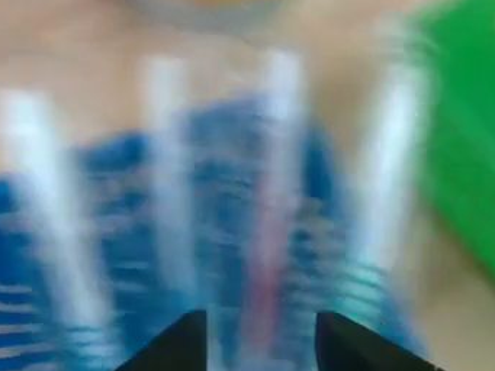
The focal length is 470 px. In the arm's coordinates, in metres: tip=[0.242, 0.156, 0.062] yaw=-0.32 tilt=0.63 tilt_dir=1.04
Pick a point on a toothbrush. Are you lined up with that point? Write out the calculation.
Toothbrush: pixel (48, 189)
Going straight down, the gripper lands at: (223, 352)
Offset right in the image ≈ -0.067 m
Offset up in the image ≈ 0.059 m
Image right, in the arm's axes = (cos(yaw), sin(yaw)) = (cos(-0.32), sin(-0.32)) = (0.949, -0.315)
Image up, in the arm's axes = (-sin(yaw), cos(yaw)) = (0.315, 0.949)
Move = offset right * image right + offset up * image up = -0.067 * (0.949, -0.315) + 0.059 * (0.315, 0.949) = (-0.045, 0.077) m
Target = tip + move = (0.242, 0.156) + (-0.045, 0.077) = (0.197, 0.233) m
Length of the move = sqrt((-0.045)^2 + 0.077^2) = 0.089 m
Lined up (within 0.02 m)? 0.089 >= 0.02, so no
